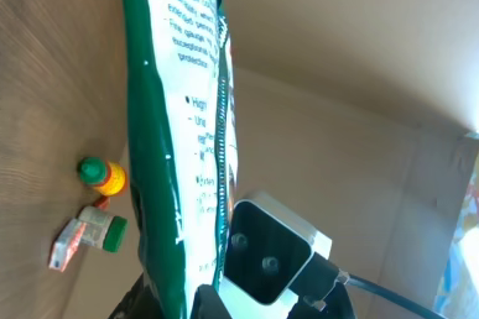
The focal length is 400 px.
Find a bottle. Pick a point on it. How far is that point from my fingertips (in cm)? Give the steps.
Where the fingertips would meet: pixel (177, 305), depth ≈ 9.5 cm
Bottle: pixel (100, 173), depth ≈ 60.3 cm
Forward = object depth - fingertip depth = 60.3 - 9.5 = 50.8 cm
Right of the fingertips ≈ -11.9 cm
Down from the fingertips ≈ -1.8 cm
Total distance = √(forward² + right² + down²) = √(50.8² + (-11.9)² + (-1.8)²) = 52.2 cm
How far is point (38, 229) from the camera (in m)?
0.52
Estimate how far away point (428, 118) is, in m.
0.83
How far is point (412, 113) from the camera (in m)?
0.83
